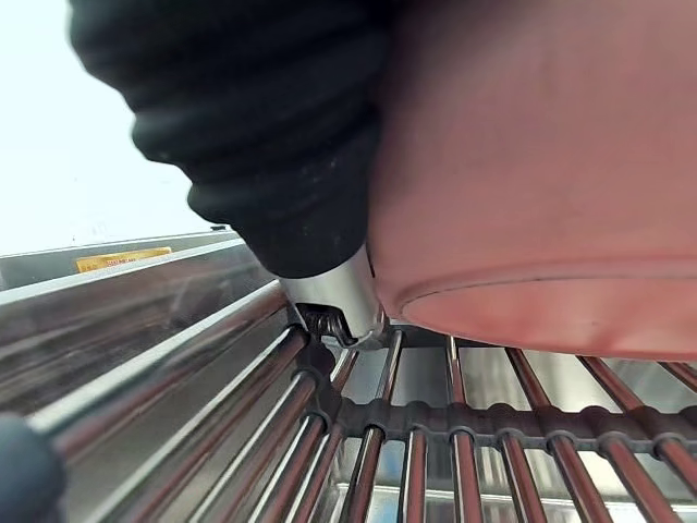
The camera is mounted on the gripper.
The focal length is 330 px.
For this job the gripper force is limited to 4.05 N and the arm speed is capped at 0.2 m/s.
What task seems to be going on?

A pink container seems to be being placed on or lifted from a metal rack.

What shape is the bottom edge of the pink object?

Round and curved

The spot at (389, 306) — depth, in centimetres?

The camera sees the spot at (389, 306) at a depth of 9.4 cm.

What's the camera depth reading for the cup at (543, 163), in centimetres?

The cup at (543, 163) has a depth from the camera of 6.6 cm.

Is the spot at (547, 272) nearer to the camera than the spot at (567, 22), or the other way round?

Of the spot at (567, 22) and the spot at (547, 272), the lower depth value goes to the spot at (567, 22).

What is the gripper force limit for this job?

The gripper force limit is 4.05 N.

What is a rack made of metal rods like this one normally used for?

Draining or drying dishes

